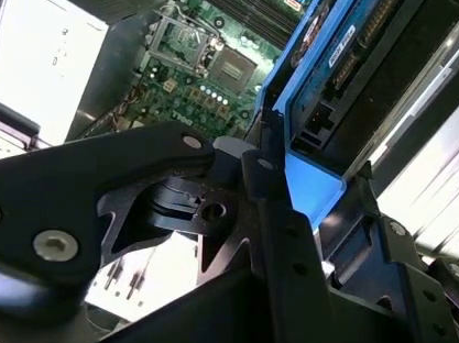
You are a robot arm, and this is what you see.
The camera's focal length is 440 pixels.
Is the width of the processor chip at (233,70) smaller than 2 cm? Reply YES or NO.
NO
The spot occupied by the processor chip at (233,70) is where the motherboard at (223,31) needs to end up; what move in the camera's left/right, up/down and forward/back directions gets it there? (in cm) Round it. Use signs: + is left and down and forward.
-1, +4, +2
